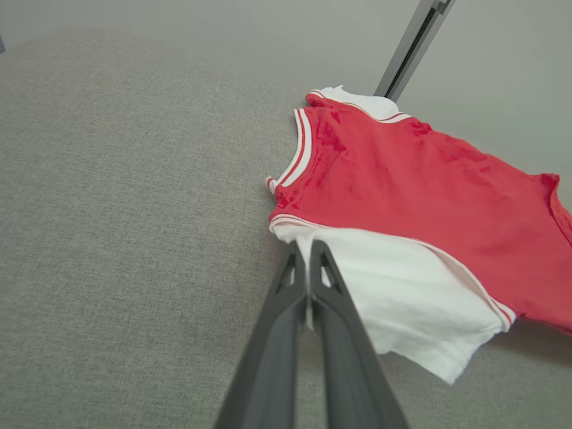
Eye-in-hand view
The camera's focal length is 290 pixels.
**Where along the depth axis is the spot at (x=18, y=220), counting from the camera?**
Somewhere near 20.4 cm.

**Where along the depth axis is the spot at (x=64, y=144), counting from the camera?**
Somewhere near 25.4 cm.

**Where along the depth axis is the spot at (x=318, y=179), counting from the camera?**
Somewhere near 28.3 cm.

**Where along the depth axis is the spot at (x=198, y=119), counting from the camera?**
Somewhere near 31.1 cm.

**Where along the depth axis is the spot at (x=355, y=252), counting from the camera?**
Somewhere near 14.5 cm.

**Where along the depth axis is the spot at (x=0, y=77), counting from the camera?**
Somewhere near 30.4 cm.

